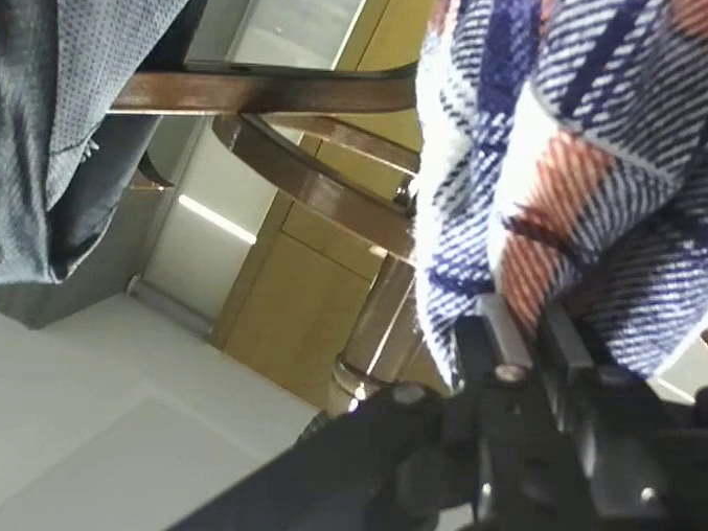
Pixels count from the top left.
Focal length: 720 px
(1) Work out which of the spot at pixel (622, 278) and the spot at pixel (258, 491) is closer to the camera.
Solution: the spot at pixel (258, 491)
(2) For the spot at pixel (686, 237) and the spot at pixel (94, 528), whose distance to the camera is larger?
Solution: the spot at pixel (94, 528)
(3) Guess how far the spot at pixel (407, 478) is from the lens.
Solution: approximately 113mm
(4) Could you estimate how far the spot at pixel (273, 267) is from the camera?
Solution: approximately 2517mm
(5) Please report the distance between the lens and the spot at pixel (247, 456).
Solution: approximately 1432mm
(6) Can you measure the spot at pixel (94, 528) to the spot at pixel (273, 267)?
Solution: approximately 1465mm
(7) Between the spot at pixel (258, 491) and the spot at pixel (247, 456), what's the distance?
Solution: approximately 1391mm
